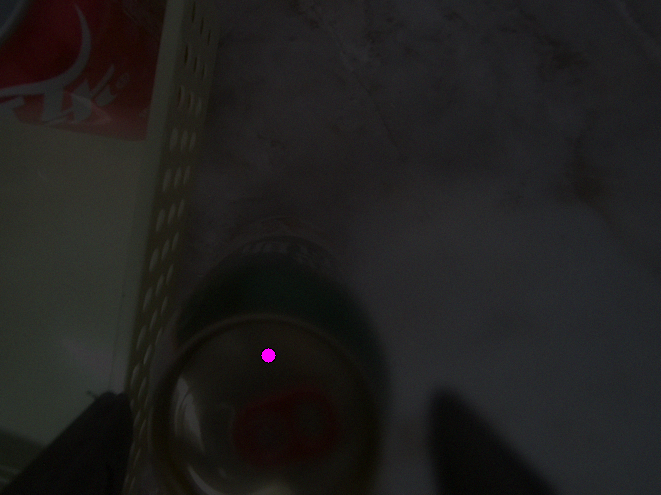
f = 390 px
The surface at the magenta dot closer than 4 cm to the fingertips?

Yep

